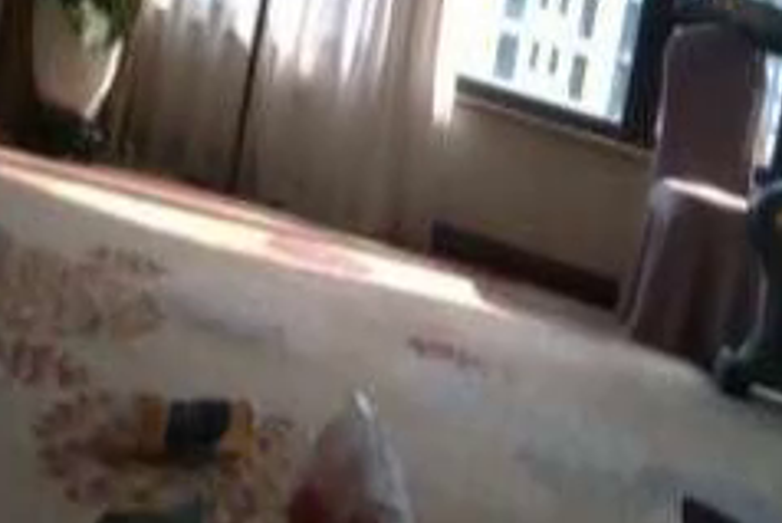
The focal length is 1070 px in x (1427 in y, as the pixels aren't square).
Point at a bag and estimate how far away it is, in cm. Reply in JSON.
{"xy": [353, 521], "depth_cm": 125.5}
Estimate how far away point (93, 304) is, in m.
2.170
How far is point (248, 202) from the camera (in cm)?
404.1
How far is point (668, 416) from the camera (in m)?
2.657
